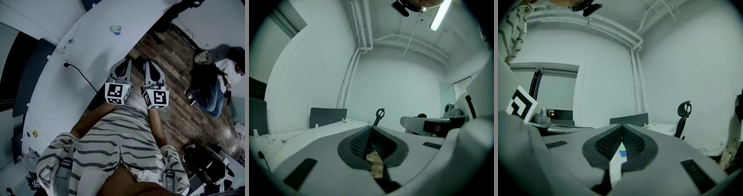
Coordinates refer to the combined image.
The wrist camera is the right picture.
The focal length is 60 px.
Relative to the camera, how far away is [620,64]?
125.5 cm

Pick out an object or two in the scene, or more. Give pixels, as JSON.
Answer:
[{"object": "black office chair", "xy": [682, 112]}]

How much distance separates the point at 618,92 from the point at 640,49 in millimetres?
1658

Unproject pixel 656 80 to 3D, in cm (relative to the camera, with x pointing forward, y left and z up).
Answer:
(122.3, -79.4, 38.3)

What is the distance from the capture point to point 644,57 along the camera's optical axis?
1.481m

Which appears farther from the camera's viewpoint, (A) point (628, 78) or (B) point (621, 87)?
(A) point (628, 78)

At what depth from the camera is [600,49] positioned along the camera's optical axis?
1047mm

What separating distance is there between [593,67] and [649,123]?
1610 millimetres

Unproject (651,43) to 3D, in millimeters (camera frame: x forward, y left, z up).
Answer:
(1277, -872, 1543)

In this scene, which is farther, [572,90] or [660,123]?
[660,123]

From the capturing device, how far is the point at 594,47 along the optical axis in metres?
0.993

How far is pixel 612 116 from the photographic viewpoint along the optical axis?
38.45 inches

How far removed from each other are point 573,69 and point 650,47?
6.324ft

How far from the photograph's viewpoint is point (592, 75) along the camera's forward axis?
91.2 cm

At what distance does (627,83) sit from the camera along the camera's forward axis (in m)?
1.256

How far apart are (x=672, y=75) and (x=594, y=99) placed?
1.471m

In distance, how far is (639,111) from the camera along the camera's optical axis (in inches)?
45.55

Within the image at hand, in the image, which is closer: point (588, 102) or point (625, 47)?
point (588, 102)
